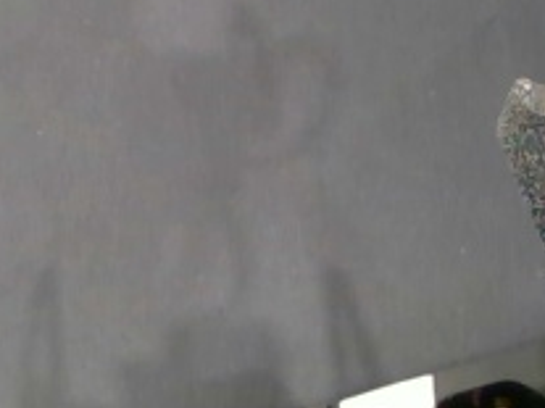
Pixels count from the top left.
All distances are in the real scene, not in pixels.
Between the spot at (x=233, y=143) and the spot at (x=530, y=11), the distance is 12.2cm.
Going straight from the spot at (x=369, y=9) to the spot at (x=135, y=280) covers 13.6cm.
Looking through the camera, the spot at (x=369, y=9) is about 33.5cm away.
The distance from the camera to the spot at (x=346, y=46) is 33.3cm.
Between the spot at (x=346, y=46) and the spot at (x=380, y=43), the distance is 1.3cm.
